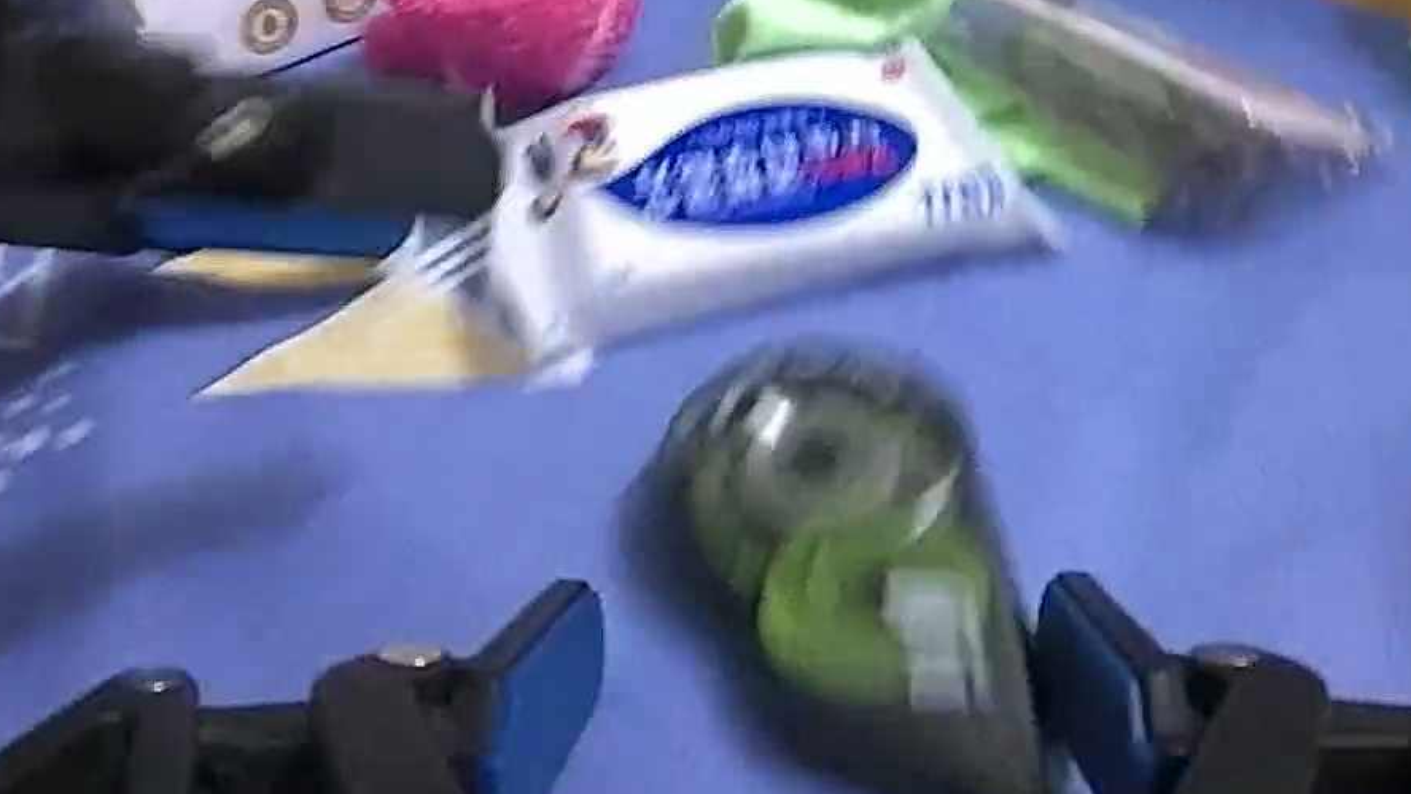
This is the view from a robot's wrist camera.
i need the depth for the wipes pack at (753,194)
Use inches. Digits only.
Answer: 9.1
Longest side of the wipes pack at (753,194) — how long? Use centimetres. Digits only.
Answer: 10.5
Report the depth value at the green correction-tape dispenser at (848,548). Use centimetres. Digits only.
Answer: 13.2
